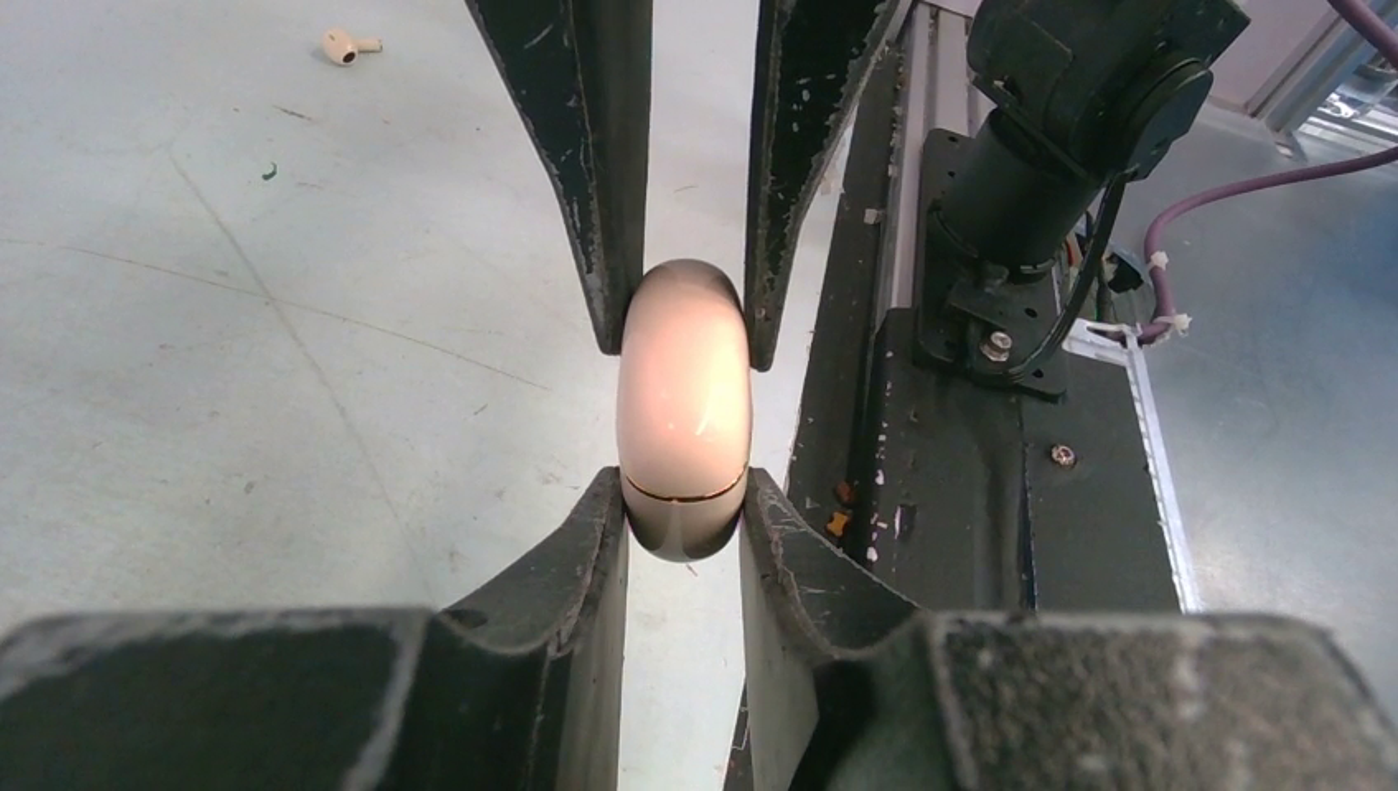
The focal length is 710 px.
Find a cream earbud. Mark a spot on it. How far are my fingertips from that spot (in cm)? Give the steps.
Where the fingertips would meet: pixel (692, 481), depth ~ 14.9 cm
Cream earbud: pixel (342, 48), depth ~ 36.8 cm
Forward = object depth - fingertip depth = 36.8 - 14.9 = 21.9 cm
Right of the fingertips ~ -18.7 cm
Down from the fingertips ~ -20.0 cm
Total distance = sqrt(forward**2 + right**2 + down**2) = sqrt(21.9**2 + (-18.7)**2 + (-20.0)**2) = 35.1 cm
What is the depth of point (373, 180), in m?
0.320
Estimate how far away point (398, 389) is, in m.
0.255
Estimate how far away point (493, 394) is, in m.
0.262
